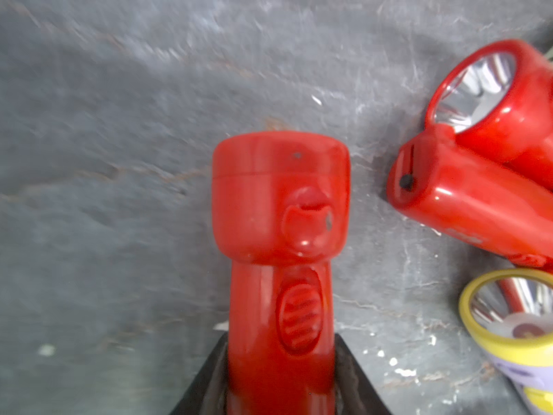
The spot at pixel (260, 175) is at a depth of 60 millimeters.
Looking through the camera, the grey floor seen at (78, 179) is about 88 millimeters away.
The distance from the camera to the spot at pixel (142, 205) is 93 millimeters.
Relative to the camera, the spot at pixel (219, 260) sits at a depth of 100 millimeters.
The estimated depth of the spot at pixel (42, 197) from the camera is 85 millimeters.
